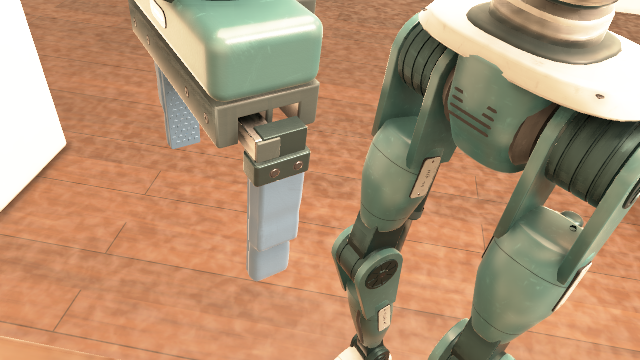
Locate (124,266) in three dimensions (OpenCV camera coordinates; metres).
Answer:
(-0.596, 0.264, 1.465)

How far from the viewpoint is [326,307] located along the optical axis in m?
1.409

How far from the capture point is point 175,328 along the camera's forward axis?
1319 mm

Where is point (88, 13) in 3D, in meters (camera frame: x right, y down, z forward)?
(-1.365, -0.982, 2.835)

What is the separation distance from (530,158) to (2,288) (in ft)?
4.758

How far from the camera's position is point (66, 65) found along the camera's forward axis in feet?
7.729

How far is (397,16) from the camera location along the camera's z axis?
3171 mm

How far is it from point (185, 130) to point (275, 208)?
0.433ft

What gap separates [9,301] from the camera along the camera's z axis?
1.343 metres

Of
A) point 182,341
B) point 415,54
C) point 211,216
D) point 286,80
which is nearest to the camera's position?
point 286,80

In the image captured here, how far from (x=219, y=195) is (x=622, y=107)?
1435 millimetres

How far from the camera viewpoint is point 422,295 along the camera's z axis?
4.816 ft

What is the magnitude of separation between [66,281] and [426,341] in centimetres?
105.4

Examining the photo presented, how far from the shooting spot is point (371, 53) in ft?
8.920

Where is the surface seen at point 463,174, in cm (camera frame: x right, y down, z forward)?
(57.9, -2.2, 193.9)

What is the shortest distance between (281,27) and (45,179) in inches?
72.31

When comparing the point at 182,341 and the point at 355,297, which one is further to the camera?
the point at 182,341

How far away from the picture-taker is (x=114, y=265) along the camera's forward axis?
4.806 ft

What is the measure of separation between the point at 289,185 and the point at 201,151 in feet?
5.844

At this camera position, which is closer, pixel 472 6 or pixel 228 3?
pixel 228 3

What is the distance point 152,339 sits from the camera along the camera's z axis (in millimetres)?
1289

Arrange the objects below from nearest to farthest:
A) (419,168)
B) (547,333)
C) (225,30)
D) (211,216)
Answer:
(225,30) → (419,168) → (547,333) → (211,216)

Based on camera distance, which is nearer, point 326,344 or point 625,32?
point 326,344
